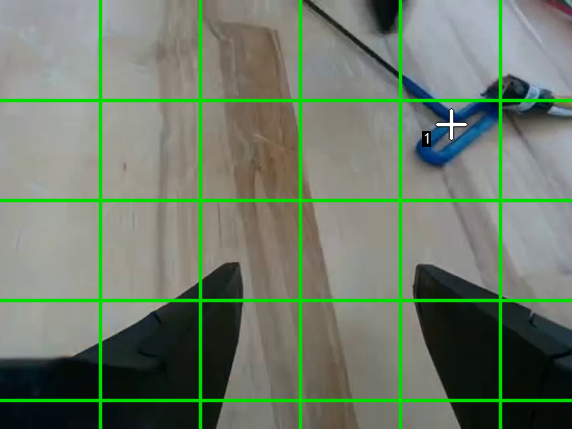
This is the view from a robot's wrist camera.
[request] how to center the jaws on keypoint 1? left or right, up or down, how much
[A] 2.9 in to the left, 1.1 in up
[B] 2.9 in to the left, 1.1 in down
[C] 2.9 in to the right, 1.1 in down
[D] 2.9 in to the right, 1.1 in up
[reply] [D] 2.9 in to the right, 1.1 in up
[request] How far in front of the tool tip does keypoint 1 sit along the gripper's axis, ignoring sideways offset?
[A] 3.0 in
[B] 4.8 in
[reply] [B] 4.8 in
